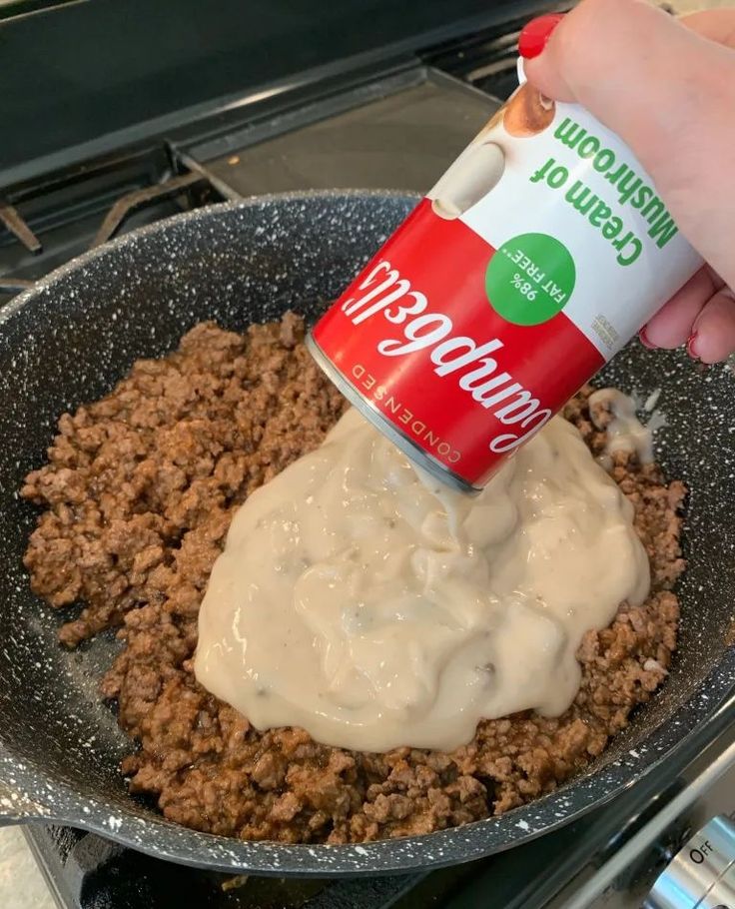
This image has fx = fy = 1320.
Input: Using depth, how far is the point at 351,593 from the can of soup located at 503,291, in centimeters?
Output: Between the point at 351,593 and the can of soup located at 503,291, the distance is 11.6 centimeters.
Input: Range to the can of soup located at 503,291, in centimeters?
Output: Measured from the camera, the can of soup located at 503,291 is 33.8 centimeters away.
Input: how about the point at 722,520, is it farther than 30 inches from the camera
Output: no
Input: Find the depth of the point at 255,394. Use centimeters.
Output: Relative to the camera, the point at 255,394 sits at a depth of 49.2 centimeters.
